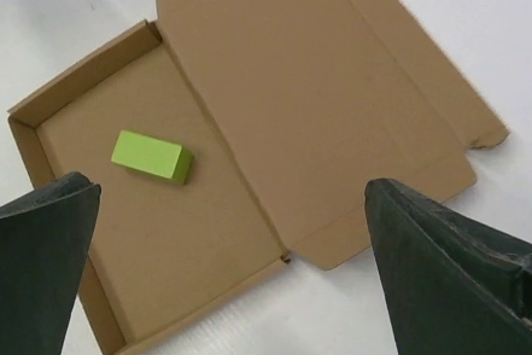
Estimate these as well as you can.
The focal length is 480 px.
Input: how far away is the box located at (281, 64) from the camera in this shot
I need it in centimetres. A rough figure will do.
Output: 33
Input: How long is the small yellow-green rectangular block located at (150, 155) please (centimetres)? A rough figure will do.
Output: 6
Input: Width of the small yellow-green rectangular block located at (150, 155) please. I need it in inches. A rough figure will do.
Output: 1
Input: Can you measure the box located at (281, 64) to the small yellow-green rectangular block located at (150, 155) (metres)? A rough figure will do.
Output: 0.11
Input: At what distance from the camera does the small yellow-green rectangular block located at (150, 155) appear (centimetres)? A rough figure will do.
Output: 33
